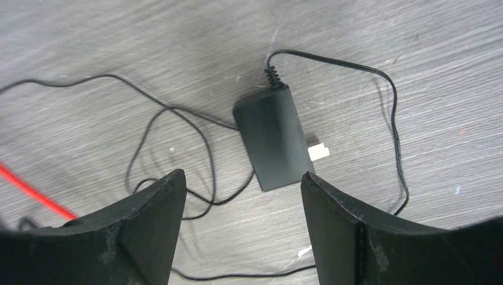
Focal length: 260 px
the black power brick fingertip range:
2.0 inches
